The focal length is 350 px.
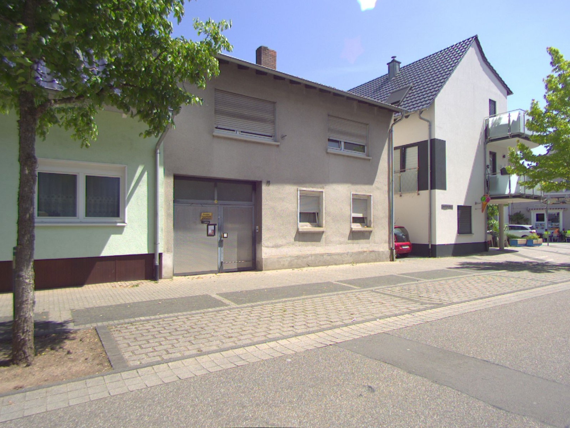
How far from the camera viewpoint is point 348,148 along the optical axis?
45.0 ft

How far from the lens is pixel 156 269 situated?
9.04 meters

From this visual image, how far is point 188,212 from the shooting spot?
9972 mm

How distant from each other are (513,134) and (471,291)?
14068 mm

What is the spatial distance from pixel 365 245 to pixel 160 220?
8.22 m

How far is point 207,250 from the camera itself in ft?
34.0

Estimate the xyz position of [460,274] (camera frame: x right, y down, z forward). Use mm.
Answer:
(5164, 1711, 10645)

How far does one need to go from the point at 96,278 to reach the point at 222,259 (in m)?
3.53

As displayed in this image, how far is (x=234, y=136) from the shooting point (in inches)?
415

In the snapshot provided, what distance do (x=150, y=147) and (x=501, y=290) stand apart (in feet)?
29.9

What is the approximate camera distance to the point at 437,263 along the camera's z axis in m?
13.5

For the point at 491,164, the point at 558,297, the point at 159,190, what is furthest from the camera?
the point at 491,164

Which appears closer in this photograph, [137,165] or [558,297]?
[558,297]

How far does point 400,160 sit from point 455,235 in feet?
14.7

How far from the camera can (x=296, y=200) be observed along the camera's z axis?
12097mm

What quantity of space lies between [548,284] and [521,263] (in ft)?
16.7

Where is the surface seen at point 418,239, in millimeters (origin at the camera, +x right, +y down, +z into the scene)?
(6411, 1198, 17363)

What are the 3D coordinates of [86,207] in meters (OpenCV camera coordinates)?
(-4.79, -0.16, 8.21)

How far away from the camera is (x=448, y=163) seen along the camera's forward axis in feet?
58.1

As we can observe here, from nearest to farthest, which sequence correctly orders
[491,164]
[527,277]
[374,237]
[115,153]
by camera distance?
[115,153]
[527,277]
[374,237]
[491,164]

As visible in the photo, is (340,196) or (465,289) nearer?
(465,289)

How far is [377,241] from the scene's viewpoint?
47.5ft

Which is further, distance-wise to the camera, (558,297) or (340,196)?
(340,196)
